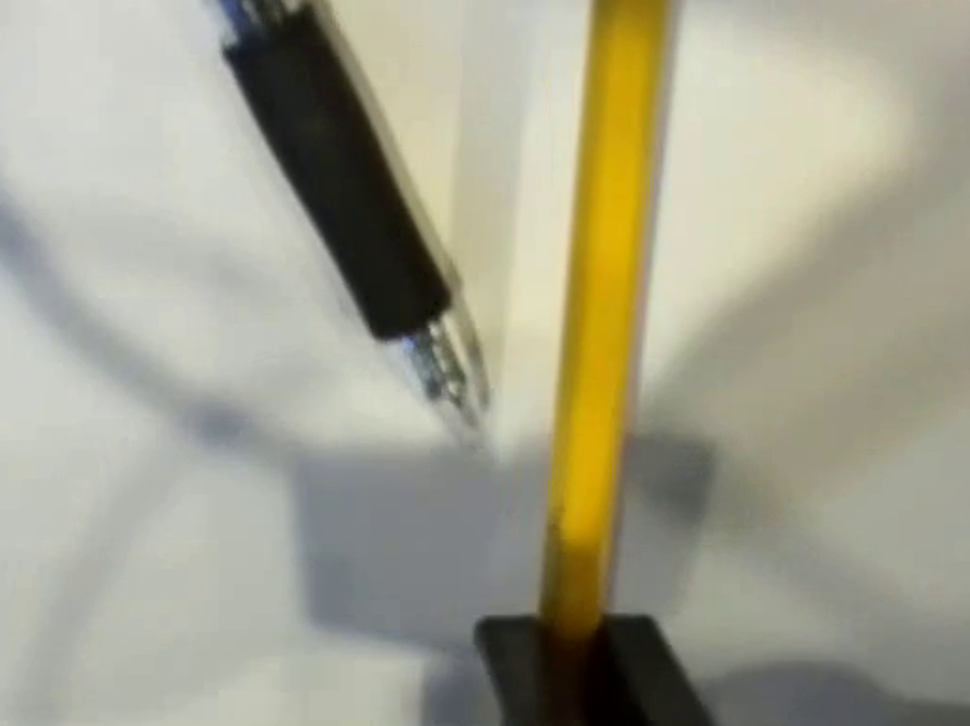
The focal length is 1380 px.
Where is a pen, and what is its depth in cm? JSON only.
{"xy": [287, 57], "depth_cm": 15.1}
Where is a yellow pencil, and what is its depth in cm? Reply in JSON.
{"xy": [616, 29], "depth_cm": 13.8}
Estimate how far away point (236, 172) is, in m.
0.17
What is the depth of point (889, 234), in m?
0.17
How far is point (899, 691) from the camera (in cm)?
20.4
